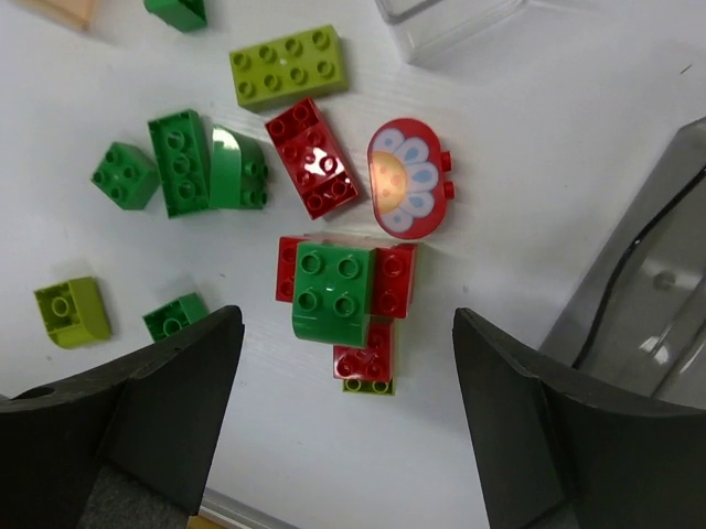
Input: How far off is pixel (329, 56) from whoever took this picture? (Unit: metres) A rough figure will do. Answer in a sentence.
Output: Pixel (329, 56) sits 0.24 m from the camera.
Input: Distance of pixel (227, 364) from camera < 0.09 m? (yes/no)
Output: No
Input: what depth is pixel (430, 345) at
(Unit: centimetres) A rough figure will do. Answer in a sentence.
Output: Looking through the camera, pixel (430, 345) is about 26 cm away.
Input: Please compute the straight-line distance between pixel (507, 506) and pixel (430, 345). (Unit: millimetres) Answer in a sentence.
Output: distance from pixel (507, 506) to pixel (430, 345) is roughly 172 mm
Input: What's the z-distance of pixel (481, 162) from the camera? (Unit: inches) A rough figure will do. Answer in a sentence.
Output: Pixel (481, 162) has a depth from the camera of 10 in.
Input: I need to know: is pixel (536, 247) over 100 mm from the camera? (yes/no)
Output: Yes
